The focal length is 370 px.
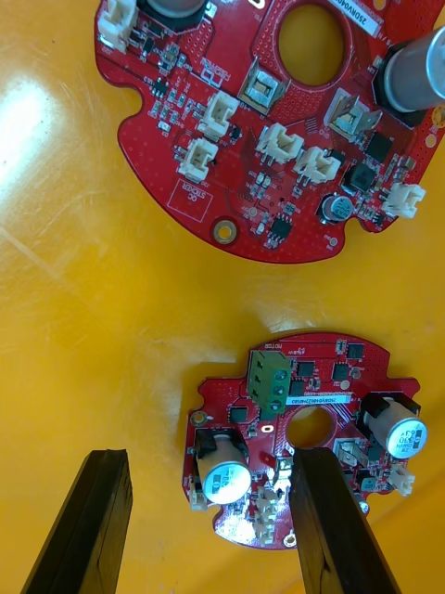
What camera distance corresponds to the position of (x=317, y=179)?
92 mm

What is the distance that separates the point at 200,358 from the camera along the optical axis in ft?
0.405

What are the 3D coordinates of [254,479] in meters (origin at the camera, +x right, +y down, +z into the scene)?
(0.015, 0.070, 0.133)

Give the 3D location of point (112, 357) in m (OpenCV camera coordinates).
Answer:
(-0.033, 0.023, 0.118)

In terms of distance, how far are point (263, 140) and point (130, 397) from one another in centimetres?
9.2

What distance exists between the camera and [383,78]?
0.091m

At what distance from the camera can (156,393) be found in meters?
0.126

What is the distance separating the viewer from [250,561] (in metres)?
0.171

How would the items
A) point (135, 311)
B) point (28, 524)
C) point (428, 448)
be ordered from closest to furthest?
1. point (135, 311)
2. point (28, 524)
3. point (428, 448)

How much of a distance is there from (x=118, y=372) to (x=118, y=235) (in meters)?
0.046

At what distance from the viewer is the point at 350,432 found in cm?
13.8

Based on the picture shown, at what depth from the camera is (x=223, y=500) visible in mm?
114

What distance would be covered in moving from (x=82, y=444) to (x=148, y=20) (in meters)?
0.128

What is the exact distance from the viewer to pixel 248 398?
126mm

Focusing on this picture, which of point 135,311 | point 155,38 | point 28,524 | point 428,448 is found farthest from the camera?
point 428,448

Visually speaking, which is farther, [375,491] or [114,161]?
[375,491]

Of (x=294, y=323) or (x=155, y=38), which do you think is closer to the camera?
(x=155, y=38)

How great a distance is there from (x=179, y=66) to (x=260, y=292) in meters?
0.067

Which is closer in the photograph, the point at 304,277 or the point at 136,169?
the point at 136,169

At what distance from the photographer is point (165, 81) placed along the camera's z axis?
3.20 inches

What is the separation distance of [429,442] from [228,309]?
117 mm

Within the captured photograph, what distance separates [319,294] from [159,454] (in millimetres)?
83

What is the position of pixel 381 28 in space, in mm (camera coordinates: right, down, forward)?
(42, -65, 90)
